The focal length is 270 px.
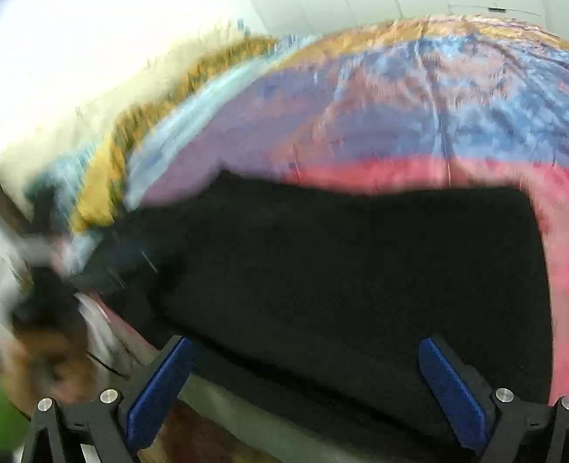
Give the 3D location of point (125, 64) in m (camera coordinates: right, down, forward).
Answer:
(-0.742, -0.789, 0.902)

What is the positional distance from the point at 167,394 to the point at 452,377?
0.10 meters

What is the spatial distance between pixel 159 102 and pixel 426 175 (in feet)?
3.98

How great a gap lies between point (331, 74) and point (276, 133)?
0.904 ft

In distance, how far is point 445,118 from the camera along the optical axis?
283 mm

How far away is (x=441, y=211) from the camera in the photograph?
17.7 cm

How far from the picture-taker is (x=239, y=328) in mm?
178

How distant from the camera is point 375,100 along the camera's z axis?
0.39 m

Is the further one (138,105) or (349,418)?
(138,105)

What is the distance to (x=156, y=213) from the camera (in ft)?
1.29

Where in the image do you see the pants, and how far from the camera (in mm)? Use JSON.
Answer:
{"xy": [344, 288], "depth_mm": 167}

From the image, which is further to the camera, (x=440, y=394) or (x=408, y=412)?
(x=408, y=412)

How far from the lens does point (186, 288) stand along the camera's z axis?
0.779 ft

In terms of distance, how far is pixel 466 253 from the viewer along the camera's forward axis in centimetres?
14.2

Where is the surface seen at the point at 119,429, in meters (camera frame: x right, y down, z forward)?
(-0.047, 0.052, 0.048)

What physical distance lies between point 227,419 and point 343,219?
0.595 ft

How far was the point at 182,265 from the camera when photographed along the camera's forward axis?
26.5cm

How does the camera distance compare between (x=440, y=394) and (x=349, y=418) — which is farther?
(x=349, y=418)
